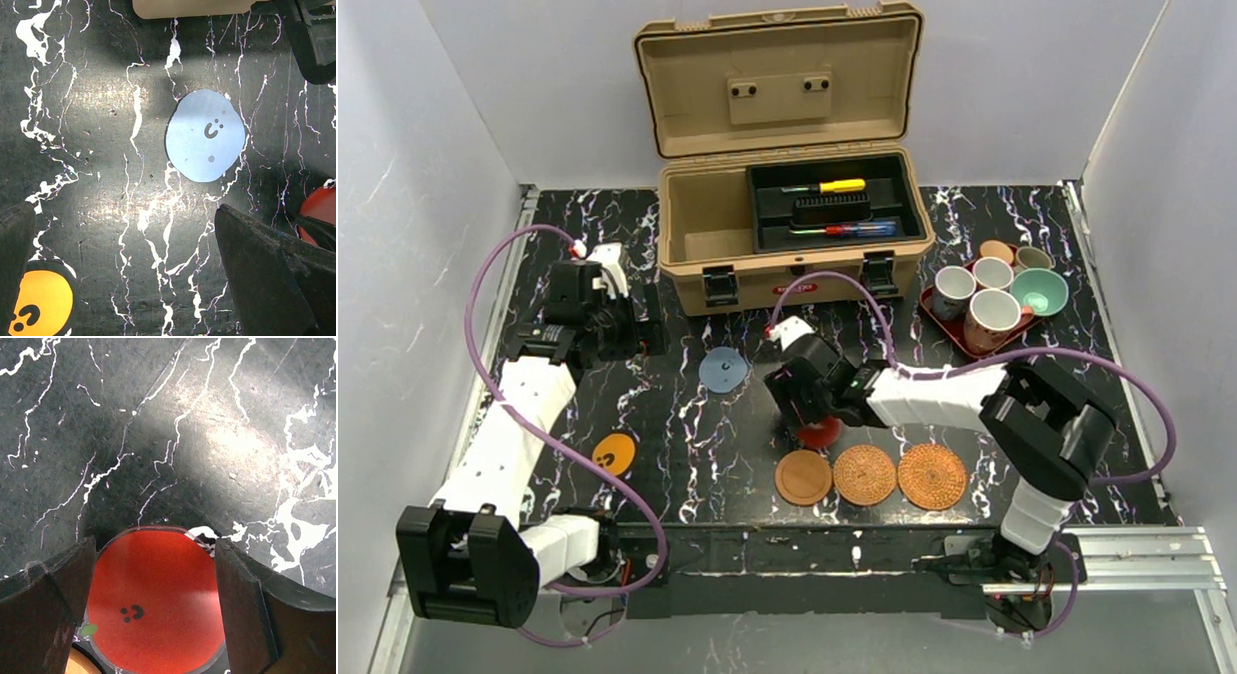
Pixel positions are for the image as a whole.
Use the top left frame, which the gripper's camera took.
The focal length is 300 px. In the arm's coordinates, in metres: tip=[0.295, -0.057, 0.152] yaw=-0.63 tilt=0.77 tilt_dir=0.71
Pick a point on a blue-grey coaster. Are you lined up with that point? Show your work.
Blue-grey coaster: at (206, 137)
Where the gripper would land, going straight down: (93, 170)
Offset right in the image: about 0.110 m
Offset up in the image: about 0.032 m
Image right, in the arm's axes = (cos(yaw), sin(yaw)) = (cos(-0.63), sin(-0.63)) = (0.808, -0.589)
Image up, in the arm's axes = (-sin(yaw), cos(yaw)) = (0.589, 0.808)
Move = offset right * image right + offset up * image up = 0.110 * (0.808, -0.589) + 0.032 * (0.589, 0.808) = (0.108, -0.039) m
New position = tip + move = (0.295, -0.057) + (0.108, -0.039) = (0.403, -0.096) m
Distance to move = sqrt(0.108^2 + (-0.039)^2) = 0.115 m
Lined up (within 0.02 m)? 0.115 >= 0.02, so no
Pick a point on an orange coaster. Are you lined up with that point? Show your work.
Orange coaster: at (44, 301)
Where the gripper would land, going straight down: (93, 170)
Offset right in the image: about -0.048 m
Offset up in the image: about -0.126 m
Image right, in the arm's axes = (cos(yaw), sin(yaw)) = (cos(-0.63), sin(-0.63)) = (0.808, -0.589)
Image up, in the arm's axes = (-sin(yaw), cos(yaw)) = (0.589, 0.808)
Move = offset right * image right + offset up * image up = -0.048 * (0.808, -0.589) + (-0.126) * (0.589, 0.808) = (-0.113, -0.074) m
New position = tip + move = (0.295, -0.057) + (-0.113, -0.074) = (0.182, -0.131) m
Distance to move = sqrt((-0.113)^2 + (-0.074)^2) = 0.135 m
Lined up (within 0.02 m)? 0.135 >= 0.02, so no
